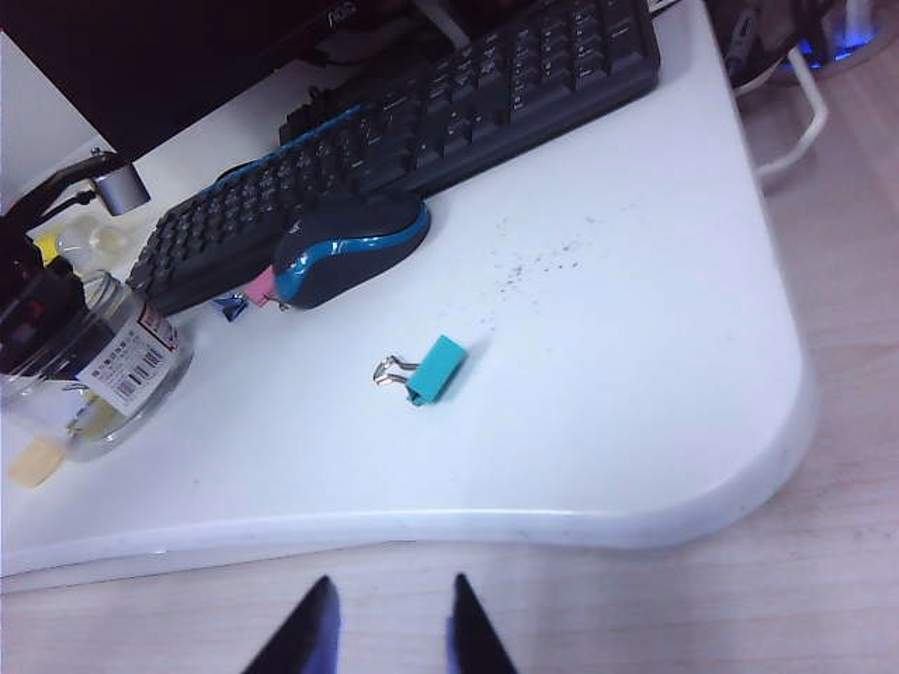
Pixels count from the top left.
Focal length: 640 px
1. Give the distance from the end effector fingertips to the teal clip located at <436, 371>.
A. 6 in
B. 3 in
A. 6 in
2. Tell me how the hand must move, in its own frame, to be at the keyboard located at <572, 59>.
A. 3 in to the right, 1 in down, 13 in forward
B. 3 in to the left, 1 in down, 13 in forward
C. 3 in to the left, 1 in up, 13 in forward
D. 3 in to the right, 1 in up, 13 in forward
D. 3 in to the right, 1 in up, 13 in forward
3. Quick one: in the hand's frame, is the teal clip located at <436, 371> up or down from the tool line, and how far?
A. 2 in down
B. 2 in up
A. 2 in down
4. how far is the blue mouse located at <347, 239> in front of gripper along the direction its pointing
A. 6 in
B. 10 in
B. 10 in
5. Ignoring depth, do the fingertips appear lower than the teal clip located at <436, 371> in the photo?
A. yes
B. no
A. yes
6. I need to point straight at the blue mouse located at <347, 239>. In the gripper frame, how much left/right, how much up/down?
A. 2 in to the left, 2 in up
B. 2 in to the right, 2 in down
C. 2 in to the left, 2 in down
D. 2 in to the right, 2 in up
C. 2 in to the left, 2 in down
